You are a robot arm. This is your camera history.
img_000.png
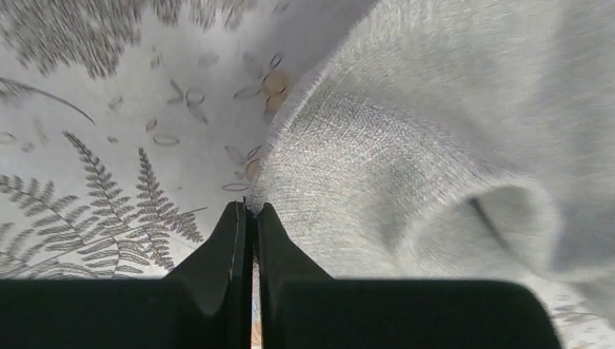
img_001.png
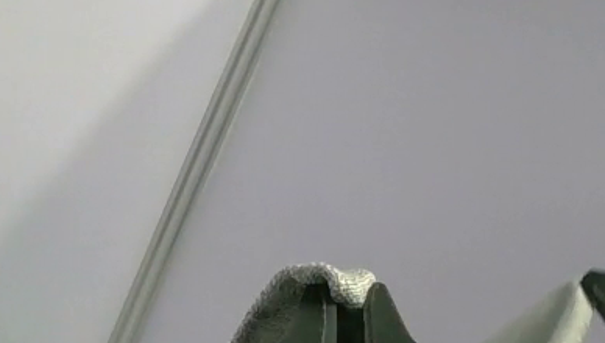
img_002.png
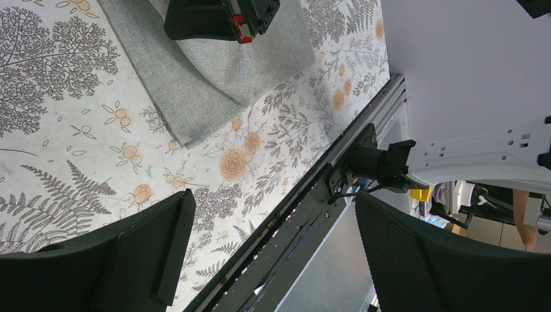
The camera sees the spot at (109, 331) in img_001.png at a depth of one thousand ninety-one millimetres.
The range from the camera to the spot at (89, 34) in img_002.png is two hundred thirty millimetres.
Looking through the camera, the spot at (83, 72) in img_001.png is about eight hundred twenty-three millimetres away.
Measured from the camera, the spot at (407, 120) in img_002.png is eight hundred two millimetres away.
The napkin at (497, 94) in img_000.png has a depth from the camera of two hundred one millimetres.
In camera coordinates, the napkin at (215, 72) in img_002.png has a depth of two hundred ninety-two millimetres.
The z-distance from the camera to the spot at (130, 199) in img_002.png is two hundred seventy-three millimetres.
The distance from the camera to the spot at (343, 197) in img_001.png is nine hundred forty-seven millimetres.
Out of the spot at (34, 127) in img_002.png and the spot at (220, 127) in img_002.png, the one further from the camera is the spot at (220, 127) in img_002.png.
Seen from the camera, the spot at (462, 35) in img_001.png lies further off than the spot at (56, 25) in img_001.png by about one hundred twenty-six millimetres.
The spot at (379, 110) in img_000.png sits one hundred seventy-eight millimetres from the camera.
